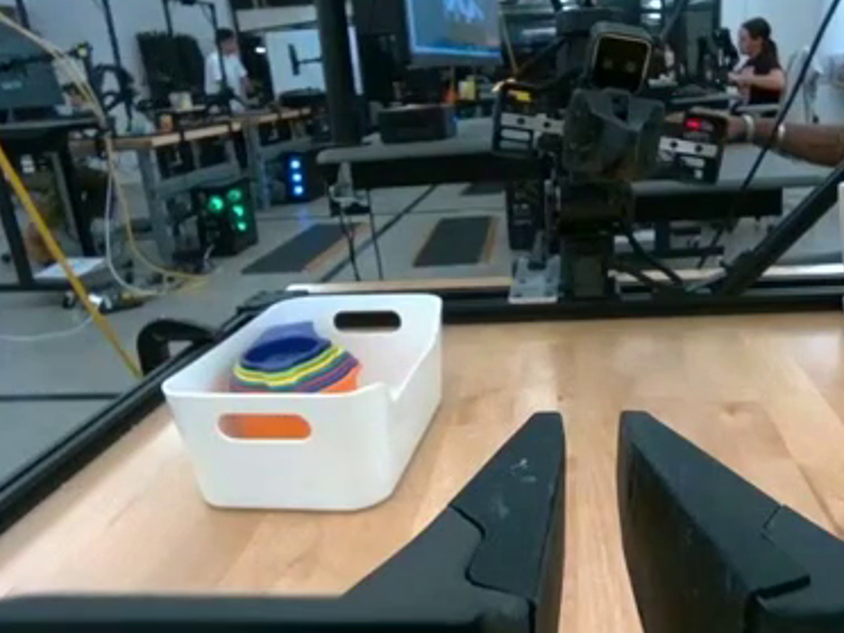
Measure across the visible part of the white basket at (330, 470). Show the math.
Physical size ≈ 17.2 cm
Edge pixels: (169, 402), (436, 402)
Apparent size = 436 − 169 = 267 px
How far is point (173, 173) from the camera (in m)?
4.701
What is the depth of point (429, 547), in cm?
6.7
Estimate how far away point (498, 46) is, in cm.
148.6
